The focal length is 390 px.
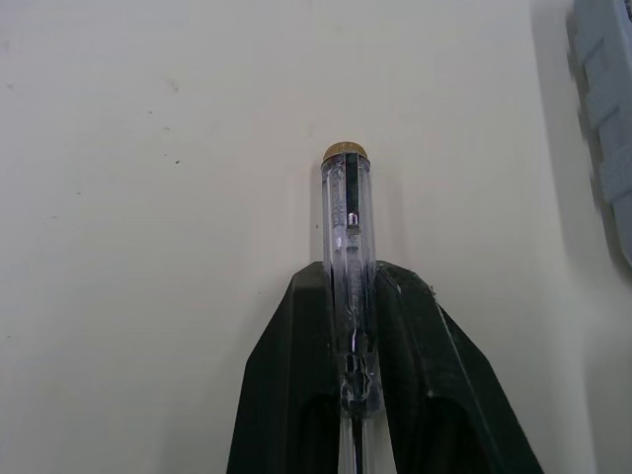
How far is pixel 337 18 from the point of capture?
0.14 metres

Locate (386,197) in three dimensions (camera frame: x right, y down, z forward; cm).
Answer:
(2.0, -1.3, 11.6)

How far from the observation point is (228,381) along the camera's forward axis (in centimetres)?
9.6

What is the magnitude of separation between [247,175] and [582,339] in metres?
0.10

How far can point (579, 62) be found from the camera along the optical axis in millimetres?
129

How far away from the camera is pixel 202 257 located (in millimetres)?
107

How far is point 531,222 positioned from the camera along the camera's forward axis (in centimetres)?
11.2

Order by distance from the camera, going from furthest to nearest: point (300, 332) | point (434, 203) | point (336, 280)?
point (434, 203) → point (336, 280) → point (300, 332)

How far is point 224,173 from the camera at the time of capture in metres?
0.12

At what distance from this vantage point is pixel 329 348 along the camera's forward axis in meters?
0.07

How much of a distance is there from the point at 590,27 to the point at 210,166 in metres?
0.12

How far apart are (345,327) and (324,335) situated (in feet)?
0.06

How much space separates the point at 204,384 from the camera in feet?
0.31

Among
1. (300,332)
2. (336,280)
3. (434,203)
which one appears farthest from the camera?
(434,203)

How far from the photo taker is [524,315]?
10.1 centimetres

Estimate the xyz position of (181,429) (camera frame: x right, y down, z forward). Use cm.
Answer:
(-3.2, 4.4, 9.1)

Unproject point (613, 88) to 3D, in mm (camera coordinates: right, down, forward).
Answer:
(82, -43, 107)

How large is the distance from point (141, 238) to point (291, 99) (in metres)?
0.06

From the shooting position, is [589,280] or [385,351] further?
[589,280]

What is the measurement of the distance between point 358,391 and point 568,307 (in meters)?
0.06

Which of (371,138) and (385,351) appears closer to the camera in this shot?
(385,351)

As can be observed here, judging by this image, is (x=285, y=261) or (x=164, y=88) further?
(x=164, y=88)
